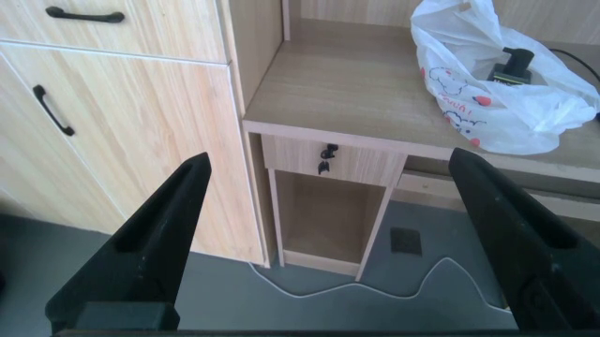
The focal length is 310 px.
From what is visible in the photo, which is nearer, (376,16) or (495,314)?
(376,16)

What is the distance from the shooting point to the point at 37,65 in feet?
1.83

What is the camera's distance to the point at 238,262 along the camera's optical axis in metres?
1.07

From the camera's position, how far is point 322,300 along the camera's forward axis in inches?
38.93

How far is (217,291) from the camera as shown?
3.296 ft

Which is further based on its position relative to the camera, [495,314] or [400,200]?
[400,200]

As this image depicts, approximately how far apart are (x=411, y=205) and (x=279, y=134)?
80.4 centimetres

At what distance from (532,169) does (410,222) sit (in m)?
0.65

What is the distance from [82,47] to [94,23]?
0.06 m

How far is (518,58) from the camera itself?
503mm

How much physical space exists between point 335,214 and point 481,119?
618mm

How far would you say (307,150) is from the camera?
2.000 ft

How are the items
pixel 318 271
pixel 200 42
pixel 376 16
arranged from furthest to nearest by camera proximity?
pixel 318 271 > pixel 376 16 > pixel 200 42

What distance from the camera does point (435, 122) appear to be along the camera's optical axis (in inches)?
22.81

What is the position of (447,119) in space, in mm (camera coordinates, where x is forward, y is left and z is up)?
(585, -283, 102)

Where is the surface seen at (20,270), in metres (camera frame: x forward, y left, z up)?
(1.032, 0.938, -0.327)

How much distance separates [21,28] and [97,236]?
81.4 cm

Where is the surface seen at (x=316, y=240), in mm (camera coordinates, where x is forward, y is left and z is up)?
(1005, -56, -220)

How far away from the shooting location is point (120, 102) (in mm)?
586

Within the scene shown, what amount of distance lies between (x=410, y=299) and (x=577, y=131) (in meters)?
0.66

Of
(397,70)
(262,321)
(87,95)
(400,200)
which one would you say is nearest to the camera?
(87,95)

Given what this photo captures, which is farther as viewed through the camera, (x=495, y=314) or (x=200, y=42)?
(x=495, y=314)

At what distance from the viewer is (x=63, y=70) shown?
557 millimetres
